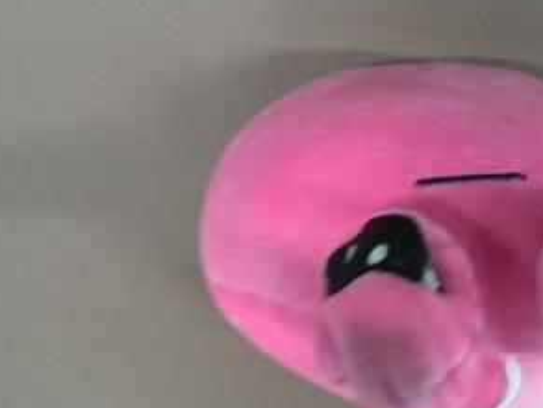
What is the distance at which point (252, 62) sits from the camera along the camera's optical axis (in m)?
0.34

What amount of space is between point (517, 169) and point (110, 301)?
0.798 ft

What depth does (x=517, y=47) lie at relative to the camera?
0.33m

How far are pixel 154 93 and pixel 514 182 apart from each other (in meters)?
0.19

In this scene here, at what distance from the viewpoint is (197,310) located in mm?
392

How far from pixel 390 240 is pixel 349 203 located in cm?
3.9

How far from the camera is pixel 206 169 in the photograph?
363 millimetres

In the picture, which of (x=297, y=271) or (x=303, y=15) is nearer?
(x=297, y=271)

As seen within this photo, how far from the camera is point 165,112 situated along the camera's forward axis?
1.160 feet

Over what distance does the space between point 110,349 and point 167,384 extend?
0.04m

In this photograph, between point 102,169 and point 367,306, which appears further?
point 102,169

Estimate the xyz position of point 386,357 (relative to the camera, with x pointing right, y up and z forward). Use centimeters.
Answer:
(3.1, -4.2, 19.4)

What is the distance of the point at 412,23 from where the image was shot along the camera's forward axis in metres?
0.33

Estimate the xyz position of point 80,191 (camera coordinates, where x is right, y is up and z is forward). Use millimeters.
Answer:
(-95, 6, 373)

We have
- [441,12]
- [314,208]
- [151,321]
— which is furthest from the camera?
[151,321]

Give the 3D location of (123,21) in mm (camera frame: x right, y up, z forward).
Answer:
(-68, 84, 340)

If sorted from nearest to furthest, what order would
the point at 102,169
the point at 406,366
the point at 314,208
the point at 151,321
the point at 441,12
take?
the point at 406,366 → the point at 314,208 → the point at 441,12 → the point at 102,169 → the point at 151,321

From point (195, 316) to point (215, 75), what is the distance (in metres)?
0.13

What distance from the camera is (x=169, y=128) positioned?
35.7 centimetres

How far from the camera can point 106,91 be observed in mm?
353

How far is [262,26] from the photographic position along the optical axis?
1.099 ft

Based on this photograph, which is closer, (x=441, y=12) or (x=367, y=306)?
(x=367, y=306)

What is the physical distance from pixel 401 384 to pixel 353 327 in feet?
0.07
